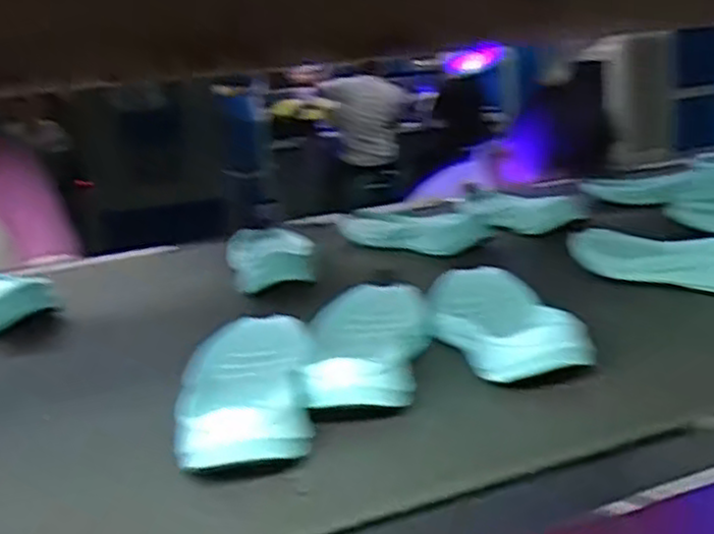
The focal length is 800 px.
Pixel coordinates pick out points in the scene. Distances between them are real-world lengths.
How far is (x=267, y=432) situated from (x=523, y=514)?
0.144m

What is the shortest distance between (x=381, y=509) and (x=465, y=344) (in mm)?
189

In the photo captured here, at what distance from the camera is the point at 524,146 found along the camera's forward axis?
4.640 ft

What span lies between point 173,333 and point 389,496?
67.2 centimetres

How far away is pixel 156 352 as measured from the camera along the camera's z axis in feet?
3.318

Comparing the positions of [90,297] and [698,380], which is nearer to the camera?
[698,380]

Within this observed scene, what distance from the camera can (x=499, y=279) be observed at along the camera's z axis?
2.174 feet

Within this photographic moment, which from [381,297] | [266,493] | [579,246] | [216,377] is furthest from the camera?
[579,246]

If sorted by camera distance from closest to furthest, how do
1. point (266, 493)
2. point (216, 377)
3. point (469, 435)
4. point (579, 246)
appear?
point (266, 493) → point (469, 435) → point (216, 377) → point (579, 246)

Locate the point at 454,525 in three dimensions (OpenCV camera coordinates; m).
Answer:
(0.047, 0.125, 0.385)

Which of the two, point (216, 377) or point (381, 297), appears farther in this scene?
point (381, 297)

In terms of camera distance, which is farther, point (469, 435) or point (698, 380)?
point (698, 380)

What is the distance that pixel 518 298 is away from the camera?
0.637m

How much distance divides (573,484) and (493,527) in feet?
0.187

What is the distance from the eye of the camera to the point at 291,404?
0.489 meters

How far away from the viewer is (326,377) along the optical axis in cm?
49.0

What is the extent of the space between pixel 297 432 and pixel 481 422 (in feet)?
0.374

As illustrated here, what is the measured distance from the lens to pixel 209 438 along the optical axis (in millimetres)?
435

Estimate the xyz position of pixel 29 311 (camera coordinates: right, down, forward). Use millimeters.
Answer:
(-308, 42, 758)

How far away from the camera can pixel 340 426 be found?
0.484 metres

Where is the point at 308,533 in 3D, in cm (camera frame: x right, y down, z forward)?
(-2.4, 12.9, 38.9)

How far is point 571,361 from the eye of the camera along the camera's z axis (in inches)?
20.93

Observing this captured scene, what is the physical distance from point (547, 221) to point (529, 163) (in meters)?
0.541
